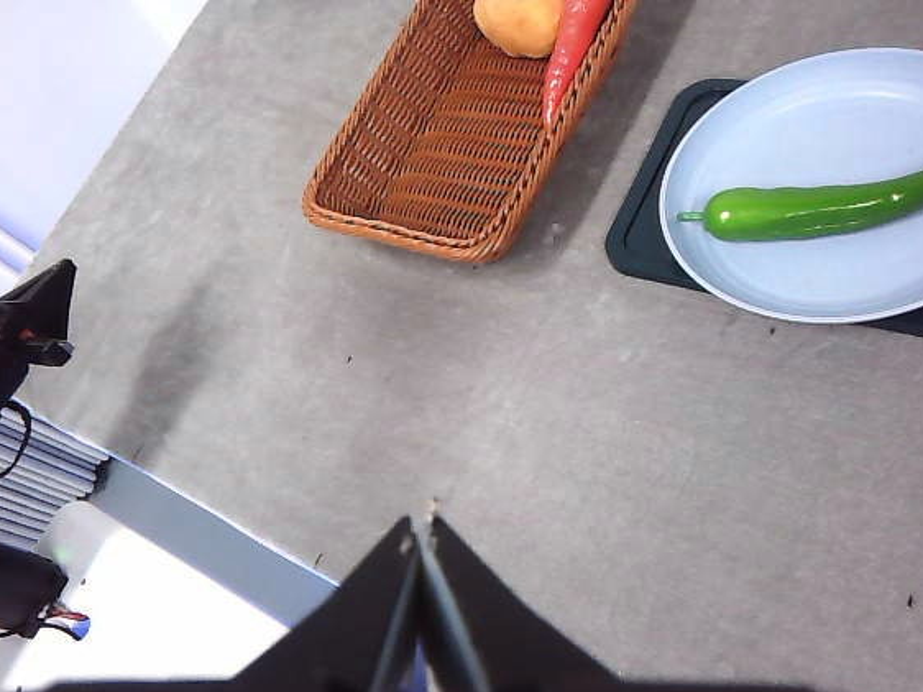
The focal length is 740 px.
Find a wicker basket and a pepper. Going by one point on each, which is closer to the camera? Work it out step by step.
Wicker basket: pixel (442, 171), depth ≈ 59.8 cm
Pepper: pixel (817, 209), depth ≈ 42.5 cm
Compare the depths: 42.5 < 59.8
Closer: pepper
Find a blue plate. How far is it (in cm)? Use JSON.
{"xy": [802, 280], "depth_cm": 44.1}
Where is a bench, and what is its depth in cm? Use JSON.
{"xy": [574, 442], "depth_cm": 46.7}
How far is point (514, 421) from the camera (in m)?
0.492
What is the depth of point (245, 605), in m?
0.538
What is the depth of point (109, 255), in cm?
78.2
